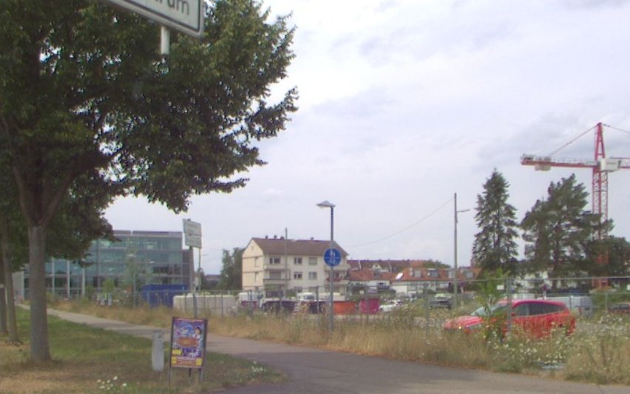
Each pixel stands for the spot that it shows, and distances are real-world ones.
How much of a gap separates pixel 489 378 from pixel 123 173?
8009mm

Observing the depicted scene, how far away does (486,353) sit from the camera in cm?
1652

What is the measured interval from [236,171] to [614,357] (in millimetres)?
7958

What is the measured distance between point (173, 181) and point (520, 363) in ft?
25.7

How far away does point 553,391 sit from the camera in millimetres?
12073

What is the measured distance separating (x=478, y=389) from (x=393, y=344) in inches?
264

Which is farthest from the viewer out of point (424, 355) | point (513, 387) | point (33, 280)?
point (424, 355)

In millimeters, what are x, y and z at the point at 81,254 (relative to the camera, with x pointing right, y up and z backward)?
(-8619, -2026, -26339)

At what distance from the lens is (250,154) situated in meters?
14.9

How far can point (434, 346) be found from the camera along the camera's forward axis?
1769cm

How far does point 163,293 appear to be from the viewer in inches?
2211

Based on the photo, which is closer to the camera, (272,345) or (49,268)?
(49,268)

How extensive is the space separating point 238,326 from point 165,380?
1634cm

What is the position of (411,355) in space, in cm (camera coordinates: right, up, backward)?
(242, -382, -1805)

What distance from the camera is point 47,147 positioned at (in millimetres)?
15613

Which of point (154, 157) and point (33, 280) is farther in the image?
point (33, 280)

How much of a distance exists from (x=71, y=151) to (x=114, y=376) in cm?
436

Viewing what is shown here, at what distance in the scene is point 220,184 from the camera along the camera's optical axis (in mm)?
16945

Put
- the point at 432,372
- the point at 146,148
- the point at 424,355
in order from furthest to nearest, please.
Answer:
the point at 424,355
the point at 432,372
the point at 146,148

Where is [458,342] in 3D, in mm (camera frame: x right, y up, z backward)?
(3631, -3542, -18348)

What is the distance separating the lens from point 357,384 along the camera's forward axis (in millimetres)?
13252

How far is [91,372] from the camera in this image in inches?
580

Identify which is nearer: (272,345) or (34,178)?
(34,178)
